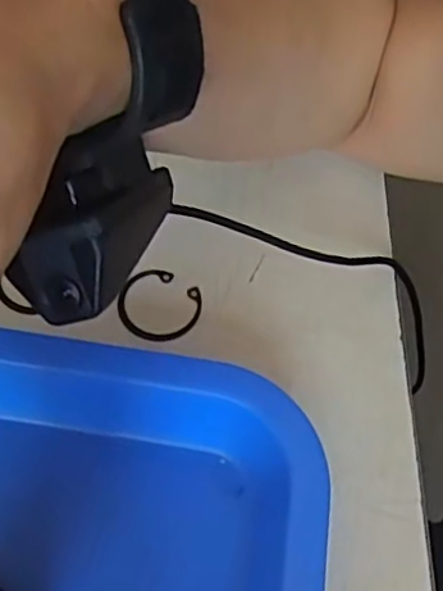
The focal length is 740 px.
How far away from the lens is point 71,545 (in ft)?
0.89

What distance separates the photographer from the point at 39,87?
0.482ft

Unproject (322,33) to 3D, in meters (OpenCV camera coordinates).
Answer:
(0.037, -0.095, 0.278)

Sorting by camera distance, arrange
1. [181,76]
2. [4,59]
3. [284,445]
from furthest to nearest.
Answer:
[284,445] > [181,76] > [4,59]

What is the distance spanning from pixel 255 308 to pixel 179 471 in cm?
8.3

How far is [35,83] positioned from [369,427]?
0.21m

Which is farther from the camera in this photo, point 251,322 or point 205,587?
point 251,322

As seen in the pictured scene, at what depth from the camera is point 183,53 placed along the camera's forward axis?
20.0 centimetres

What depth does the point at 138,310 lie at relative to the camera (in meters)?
0.32

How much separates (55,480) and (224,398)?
0.07 meters

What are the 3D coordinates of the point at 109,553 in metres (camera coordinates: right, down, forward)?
(-0.042, 0.097, 0.271)

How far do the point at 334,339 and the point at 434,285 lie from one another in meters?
0.93

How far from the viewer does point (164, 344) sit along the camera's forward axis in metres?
0.32

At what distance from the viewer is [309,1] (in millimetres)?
274

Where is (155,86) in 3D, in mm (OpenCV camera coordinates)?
(-17, -52, 189)

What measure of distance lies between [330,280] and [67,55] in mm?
202

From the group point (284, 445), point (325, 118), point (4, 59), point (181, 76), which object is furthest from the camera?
point (325, 118)

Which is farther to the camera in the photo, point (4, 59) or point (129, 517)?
point (129, 517)

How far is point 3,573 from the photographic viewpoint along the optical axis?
262 mm

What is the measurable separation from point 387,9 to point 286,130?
0.222 ft

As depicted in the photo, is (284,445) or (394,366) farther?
(394,366)

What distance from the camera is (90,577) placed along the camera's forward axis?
26.7cm

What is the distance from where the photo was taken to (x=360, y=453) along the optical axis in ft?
0.98
